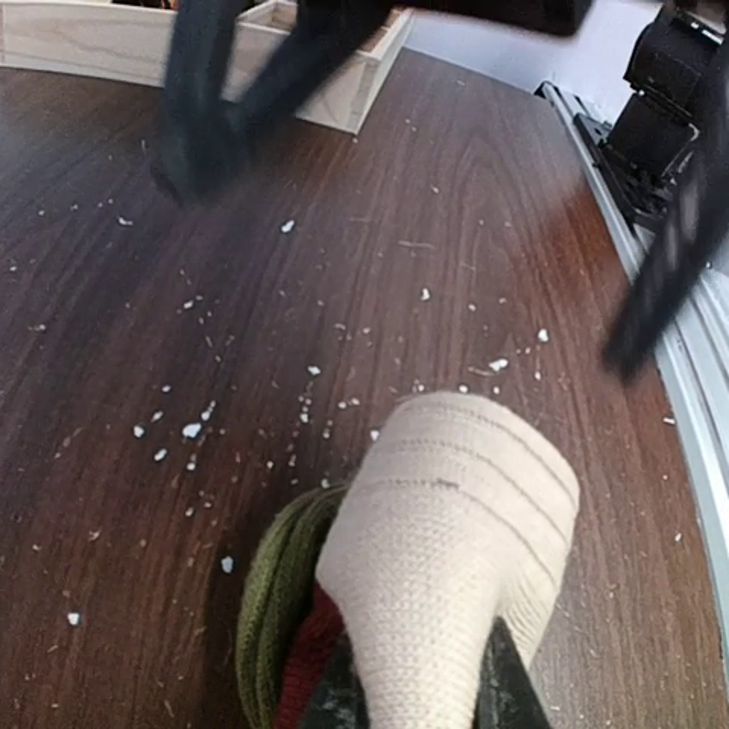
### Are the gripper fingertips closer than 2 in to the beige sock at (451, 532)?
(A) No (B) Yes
(B) Yes

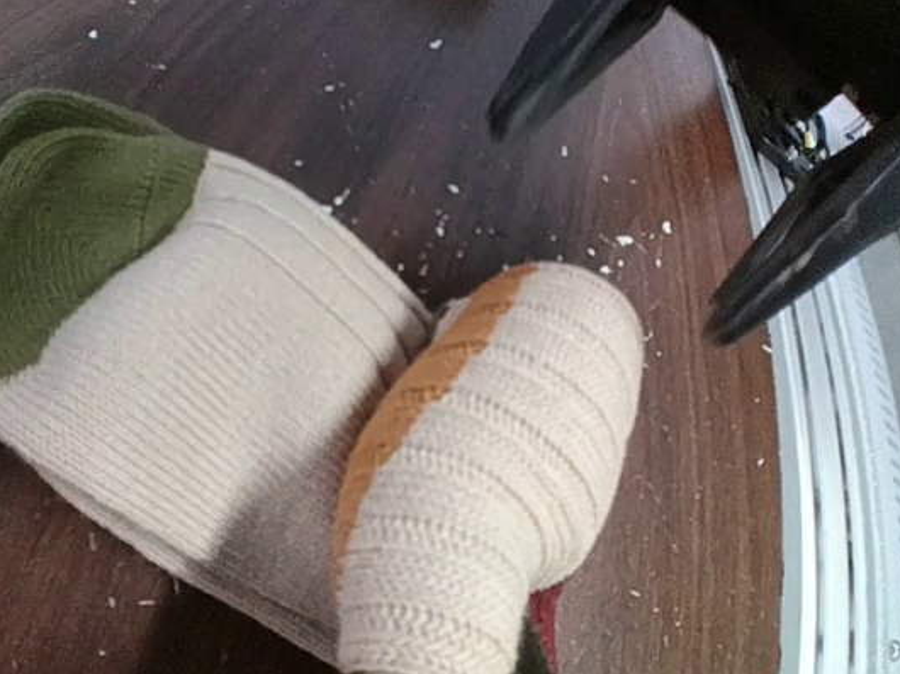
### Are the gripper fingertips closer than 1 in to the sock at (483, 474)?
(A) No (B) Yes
(A) No

